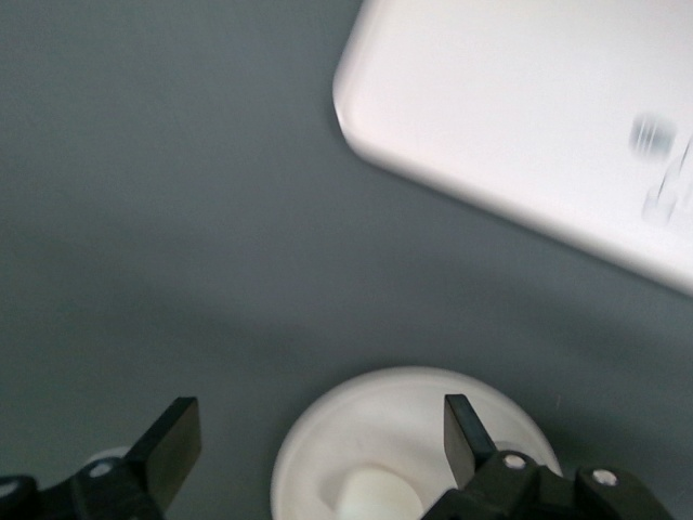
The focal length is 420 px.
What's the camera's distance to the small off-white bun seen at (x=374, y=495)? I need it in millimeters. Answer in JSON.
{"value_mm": 306}

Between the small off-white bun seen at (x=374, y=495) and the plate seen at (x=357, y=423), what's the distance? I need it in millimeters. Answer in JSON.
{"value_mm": 58}

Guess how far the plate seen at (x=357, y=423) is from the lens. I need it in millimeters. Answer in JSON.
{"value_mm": 298}

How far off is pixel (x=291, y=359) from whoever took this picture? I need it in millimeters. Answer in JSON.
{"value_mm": 311}

